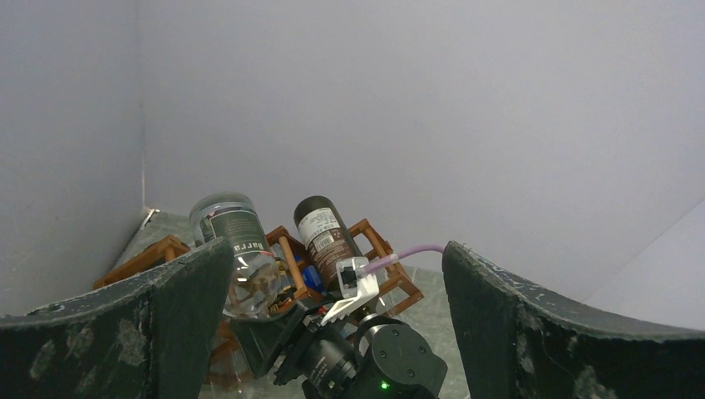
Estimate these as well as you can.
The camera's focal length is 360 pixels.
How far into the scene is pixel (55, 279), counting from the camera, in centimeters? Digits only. 50.9
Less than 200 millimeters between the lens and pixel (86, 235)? nope
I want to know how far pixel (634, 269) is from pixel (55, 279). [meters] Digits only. 1.218
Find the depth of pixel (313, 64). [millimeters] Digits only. 625
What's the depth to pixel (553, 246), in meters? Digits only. 0.891
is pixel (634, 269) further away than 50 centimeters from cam yep
